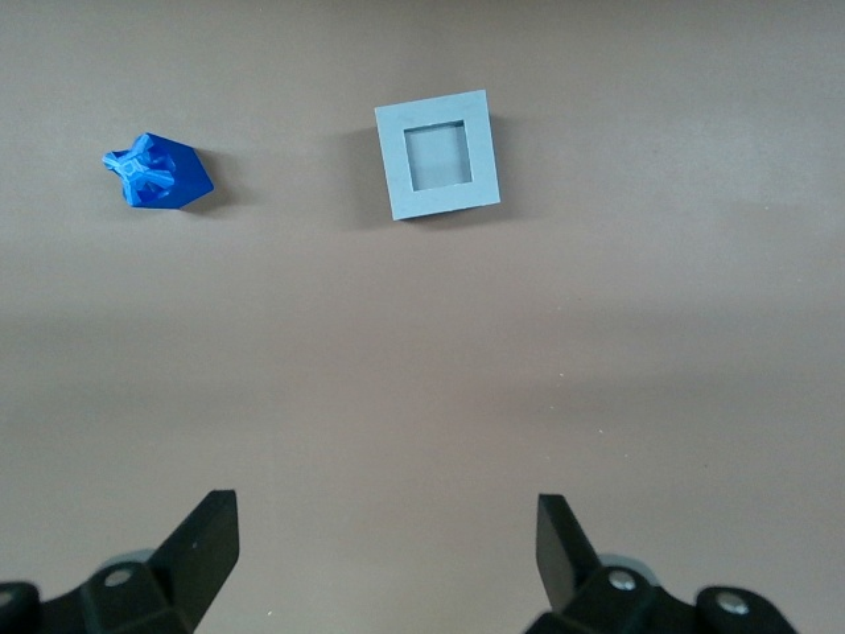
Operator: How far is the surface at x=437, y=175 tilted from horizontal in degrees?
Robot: 2
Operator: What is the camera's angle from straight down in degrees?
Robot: 11
